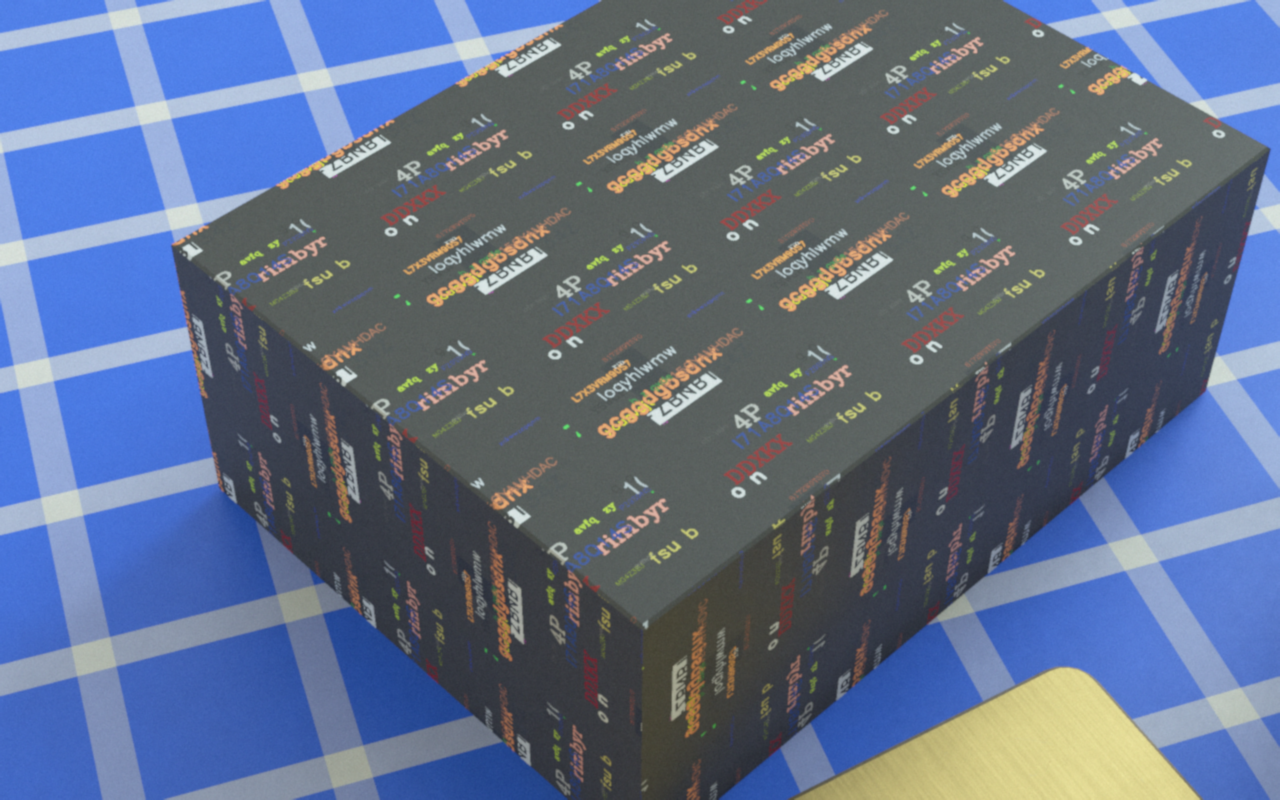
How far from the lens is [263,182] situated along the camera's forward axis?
70.6cm

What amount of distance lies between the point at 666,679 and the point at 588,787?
5.7cm

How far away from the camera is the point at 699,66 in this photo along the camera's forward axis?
599 mm

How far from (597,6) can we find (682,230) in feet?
0.32

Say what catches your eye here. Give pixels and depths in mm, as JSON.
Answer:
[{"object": "box", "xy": [711, 355], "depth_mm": 522}]

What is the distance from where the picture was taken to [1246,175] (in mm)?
575

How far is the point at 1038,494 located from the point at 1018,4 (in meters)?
0.25

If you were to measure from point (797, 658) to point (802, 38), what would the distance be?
0.18 m

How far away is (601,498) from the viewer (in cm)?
49.1

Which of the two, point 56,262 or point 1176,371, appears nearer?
point 1176,371

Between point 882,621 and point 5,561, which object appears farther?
point 5,561

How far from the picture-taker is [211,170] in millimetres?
710

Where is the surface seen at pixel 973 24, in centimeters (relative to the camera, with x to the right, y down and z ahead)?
(9.2, -10.3, 61.2)

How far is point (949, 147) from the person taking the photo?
576 millimetres

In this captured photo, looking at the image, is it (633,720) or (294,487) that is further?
(294,487)

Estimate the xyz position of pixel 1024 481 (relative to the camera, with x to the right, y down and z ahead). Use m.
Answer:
(0.100, 0.021, 0.578)

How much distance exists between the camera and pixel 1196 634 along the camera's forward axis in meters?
0.58

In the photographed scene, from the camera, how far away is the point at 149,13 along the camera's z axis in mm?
768
